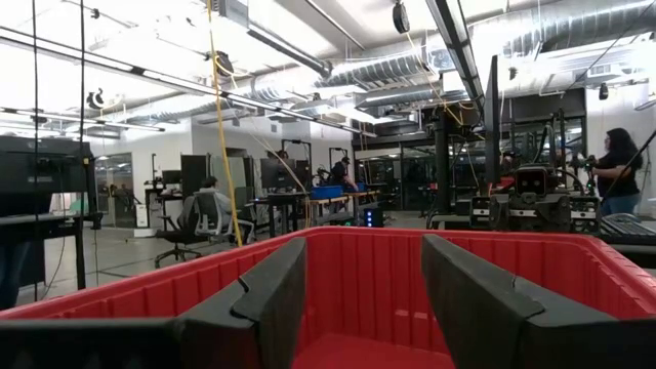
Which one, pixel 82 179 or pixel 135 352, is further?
pixel 82 179

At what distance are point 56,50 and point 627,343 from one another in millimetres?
4206

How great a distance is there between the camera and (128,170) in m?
5.618

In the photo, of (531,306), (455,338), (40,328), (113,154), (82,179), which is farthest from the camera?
(113,154)

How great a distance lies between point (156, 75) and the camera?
394.7 cm

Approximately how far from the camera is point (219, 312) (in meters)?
0.059

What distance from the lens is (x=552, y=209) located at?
1.670ft

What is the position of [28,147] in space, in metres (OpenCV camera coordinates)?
(-1.956, -0.263, 2.120)

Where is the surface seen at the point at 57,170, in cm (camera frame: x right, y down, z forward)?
(-187.0, -11.7, 224.6)

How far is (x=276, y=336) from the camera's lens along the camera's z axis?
0.241 feet

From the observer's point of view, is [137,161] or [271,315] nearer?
[271,315]

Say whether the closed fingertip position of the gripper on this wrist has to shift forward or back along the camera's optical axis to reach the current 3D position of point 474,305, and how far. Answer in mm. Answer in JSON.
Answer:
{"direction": "back", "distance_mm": 37}

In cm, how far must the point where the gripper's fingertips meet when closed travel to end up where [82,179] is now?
283.1

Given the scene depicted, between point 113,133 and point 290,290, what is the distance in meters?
6.712

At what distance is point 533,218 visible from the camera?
525 mm

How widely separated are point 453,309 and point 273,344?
45mm

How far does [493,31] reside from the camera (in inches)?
168.10

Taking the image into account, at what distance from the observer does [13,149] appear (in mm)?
2064

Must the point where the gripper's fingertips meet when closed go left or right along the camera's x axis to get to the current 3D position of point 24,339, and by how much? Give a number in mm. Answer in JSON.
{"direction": "left", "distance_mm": 43}

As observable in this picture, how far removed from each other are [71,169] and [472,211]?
8.798 ft

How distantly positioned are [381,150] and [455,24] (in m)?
3.344

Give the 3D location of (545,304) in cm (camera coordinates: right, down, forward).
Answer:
(4.0, 2.2, 6.1)

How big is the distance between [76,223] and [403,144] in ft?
16.179

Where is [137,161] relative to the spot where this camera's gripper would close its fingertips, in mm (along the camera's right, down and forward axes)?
(-3302, -468, 5514)

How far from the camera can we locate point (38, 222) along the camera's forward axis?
203.8 centimetres

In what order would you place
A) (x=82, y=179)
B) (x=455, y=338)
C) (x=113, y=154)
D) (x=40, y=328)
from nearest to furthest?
1. (x=40, y=328)
2. (x=455, y=338)
3. (x=82, y=179)
4. (x=113, y=154)

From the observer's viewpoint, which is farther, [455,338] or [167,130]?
[167,130]
